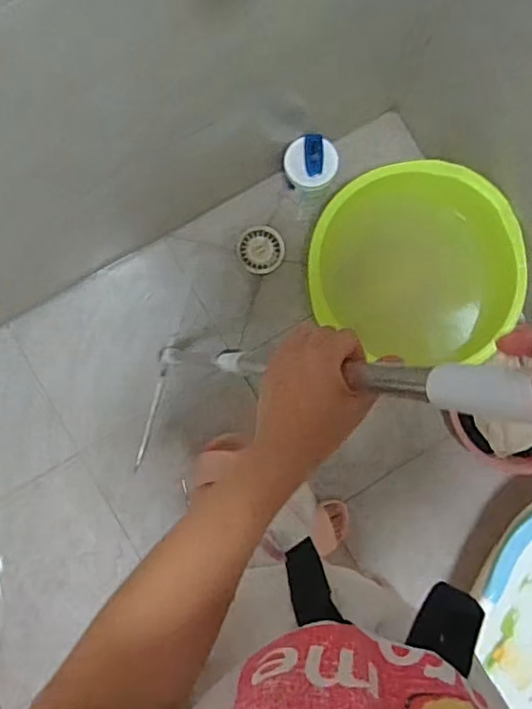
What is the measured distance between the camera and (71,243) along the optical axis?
1051 millimetres

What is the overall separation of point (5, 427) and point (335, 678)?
1.109m

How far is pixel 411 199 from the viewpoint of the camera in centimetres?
115.0

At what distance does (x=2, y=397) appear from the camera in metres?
1.204

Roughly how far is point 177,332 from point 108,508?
1.341 ft

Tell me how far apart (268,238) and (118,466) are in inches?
24.22

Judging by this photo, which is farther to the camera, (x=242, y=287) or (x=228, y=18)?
(x=242, y=287)

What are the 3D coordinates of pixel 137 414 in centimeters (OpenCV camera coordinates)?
(-28.4, 13.2, 121.5)

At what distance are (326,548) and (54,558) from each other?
0.575m

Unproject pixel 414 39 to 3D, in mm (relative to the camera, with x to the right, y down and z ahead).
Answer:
(296, -630, 1098)

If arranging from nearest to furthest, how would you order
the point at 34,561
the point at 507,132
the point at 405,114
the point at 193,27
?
the point at 193,27, the point at 507,132, the point at 34,561, the point at 405,114

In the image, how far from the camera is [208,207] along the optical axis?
1238mm

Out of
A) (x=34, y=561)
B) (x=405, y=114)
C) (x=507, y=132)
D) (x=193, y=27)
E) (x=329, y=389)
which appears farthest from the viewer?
(x=405, y=114)

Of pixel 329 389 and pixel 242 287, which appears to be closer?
pixel 329 389

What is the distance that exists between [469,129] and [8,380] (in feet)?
3.669

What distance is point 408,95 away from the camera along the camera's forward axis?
47.74 inches

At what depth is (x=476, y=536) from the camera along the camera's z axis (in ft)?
3.974

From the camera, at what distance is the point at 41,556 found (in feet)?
3.785

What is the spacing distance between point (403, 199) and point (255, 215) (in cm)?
33.2

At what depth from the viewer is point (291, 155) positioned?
1.171 metres

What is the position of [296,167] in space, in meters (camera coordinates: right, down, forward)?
(0.064, -0.396, 1.162)

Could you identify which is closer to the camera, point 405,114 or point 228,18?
point 228,18

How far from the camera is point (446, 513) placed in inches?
48.12
